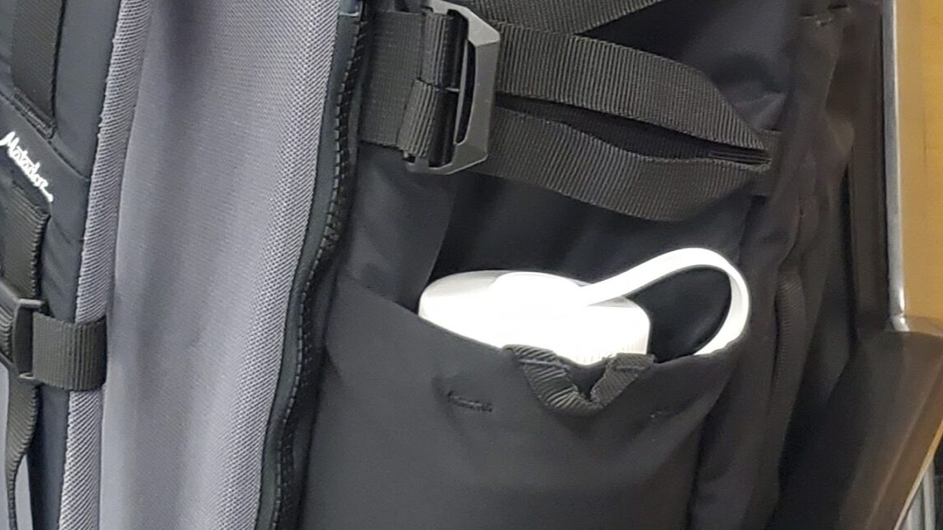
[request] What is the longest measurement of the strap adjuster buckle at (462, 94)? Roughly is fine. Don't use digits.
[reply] forty-three millimetres
